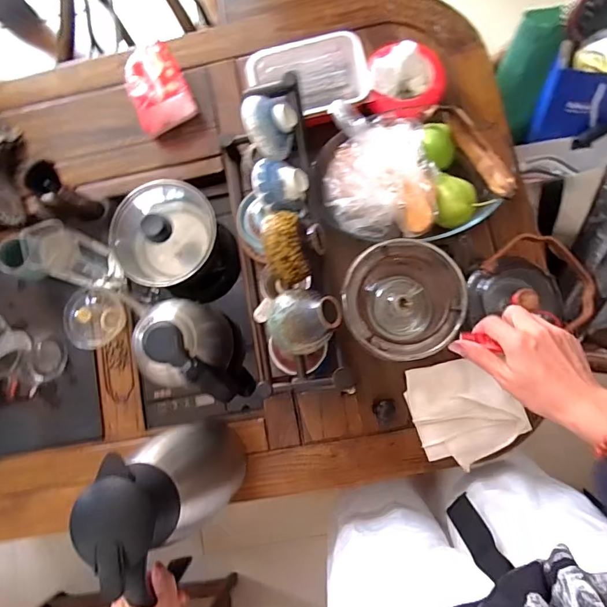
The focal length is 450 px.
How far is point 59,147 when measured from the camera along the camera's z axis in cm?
78.8

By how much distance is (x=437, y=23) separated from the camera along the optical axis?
788 millimetres

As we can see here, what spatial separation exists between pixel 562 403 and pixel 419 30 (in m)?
0.678

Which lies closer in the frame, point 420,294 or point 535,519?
point 535,519

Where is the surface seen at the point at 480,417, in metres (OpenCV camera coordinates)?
(0.254, 0.164, 0.652)

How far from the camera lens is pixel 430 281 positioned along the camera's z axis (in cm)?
69.5

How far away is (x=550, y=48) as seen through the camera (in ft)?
2.507

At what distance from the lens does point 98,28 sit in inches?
48.61

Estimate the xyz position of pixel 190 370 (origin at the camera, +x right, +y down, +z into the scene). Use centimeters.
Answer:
(-15.1, 8.9, 60.9)

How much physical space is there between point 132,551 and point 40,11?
4.517ft

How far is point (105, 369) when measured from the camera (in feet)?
2.514

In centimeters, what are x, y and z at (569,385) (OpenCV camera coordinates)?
(24.1, 7.5, 41.3)

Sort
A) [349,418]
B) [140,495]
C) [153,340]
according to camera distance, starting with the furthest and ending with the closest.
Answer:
[349,418]
[153,340]
[140,495]

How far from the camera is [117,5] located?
4.083 ft

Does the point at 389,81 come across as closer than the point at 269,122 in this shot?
No

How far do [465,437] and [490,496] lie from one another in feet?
0.291

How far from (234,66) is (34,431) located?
713mm

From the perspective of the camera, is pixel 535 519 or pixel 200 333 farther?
pixel 200 333

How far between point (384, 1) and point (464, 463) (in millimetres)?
776

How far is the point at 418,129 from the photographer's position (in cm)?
66.9

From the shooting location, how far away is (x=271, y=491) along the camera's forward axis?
692 millimetres

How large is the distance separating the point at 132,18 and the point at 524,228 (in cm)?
121.4

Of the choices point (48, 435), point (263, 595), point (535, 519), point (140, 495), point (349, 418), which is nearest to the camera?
point (140, 495)
